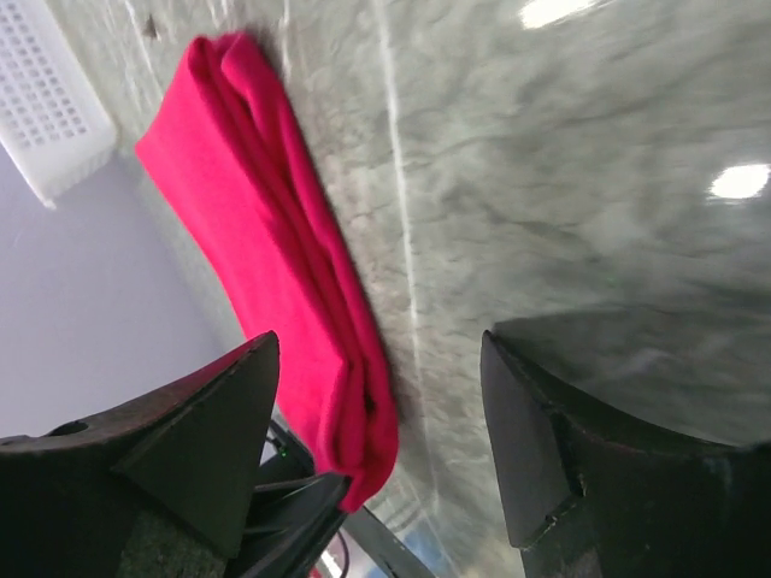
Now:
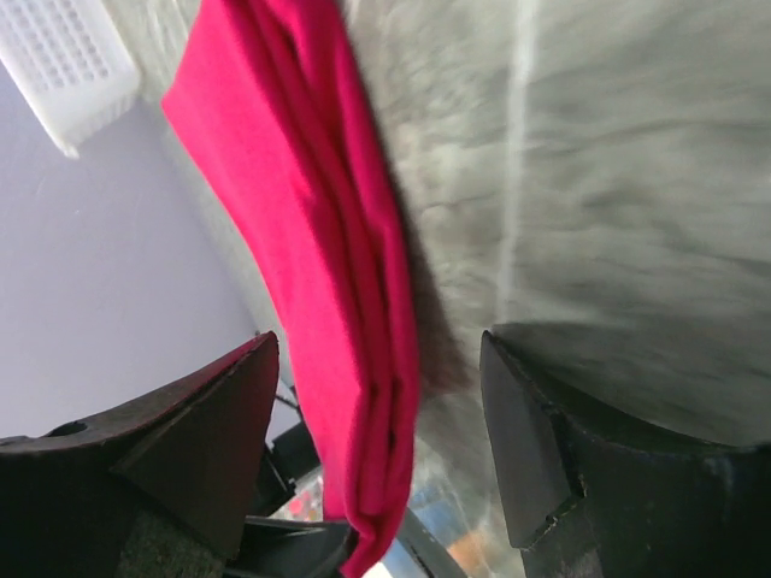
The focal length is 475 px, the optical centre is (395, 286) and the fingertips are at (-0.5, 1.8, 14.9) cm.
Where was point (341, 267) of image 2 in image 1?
[305, 274]
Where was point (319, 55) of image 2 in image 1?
[264, 108]
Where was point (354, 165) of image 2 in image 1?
[299, 192]
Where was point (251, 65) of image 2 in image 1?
[216, 122]
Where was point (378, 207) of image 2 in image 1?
[322, 223]
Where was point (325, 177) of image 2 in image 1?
[280, 204]
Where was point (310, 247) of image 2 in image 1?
[276, 261]
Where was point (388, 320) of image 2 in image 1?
[348, 314]
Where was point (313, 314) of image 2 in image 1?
[283, 321]
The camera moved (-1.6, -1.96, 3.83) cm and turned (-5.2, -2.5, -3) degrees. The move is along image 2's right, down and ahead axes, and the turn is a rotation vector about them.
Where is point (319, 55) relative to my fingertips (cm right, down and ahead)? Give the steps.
Same point in image 1: (264, 108)
Lens distortion: small
With the camera's turn undone = (264, 108) rotated by (5.2, 2.5, 3) degrees = (292, 53)
Disparity in x = 292 − 319 = -27 px
Pixels from centre = 292 − 395 = -103 px
Depth = (focal length × move right − pixels from centre × move ahead) / disparity = (475 × (-1.6) − (-103) × 3.83) / (-27) = (-760 − (-394.49)) / (-27) = -365.51 / (-27) = 13.5 cm
Right of the camera = (x − centre x) × depth / focal length = (319 − 395) × 13.5 / 475 = -2.2 cm
Down from the camera = (y − centre y) × depth / focal length = (55 − 286) × 13.5 / 475 = -6.6 cm
Offset = (right, down, depth) − fingertips = (-2.2, -6.6, 13.5) − (-0.5, 1.8, 14.9) = (-1.7, -8.4, -1.4) cm
Would the fingertips close on that exact spot? no
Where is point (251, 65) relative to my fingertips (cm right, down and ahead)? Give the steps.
Same point in image 1: (216, 122)
Lens distortion: small
With the camera's turn undone = (216, 122) rotated by (5.2, 2.5, 3) degrees = (243, 66)
Disparity in x = 243 − 251 = -8 px, too small to triangulate
Depth ≈ 13.6 cm
Right of the camera = (x − centre x) × depth / focal length = (251 − 395) × 13.6 / 475 = -4.1 cm
Down from the camera = (y − centre y) × depth / focal length = (65 − 286) × 13.6 / 475 = -6.3 cm
Offset = (right, down, depth) − fingertips = (-4.1, -6.3, 13.6) − (-0.5, 1.8, 14.9) = (-3.6, -8.1, -1.3) cm
Would the fingertips close on that exact spot? no
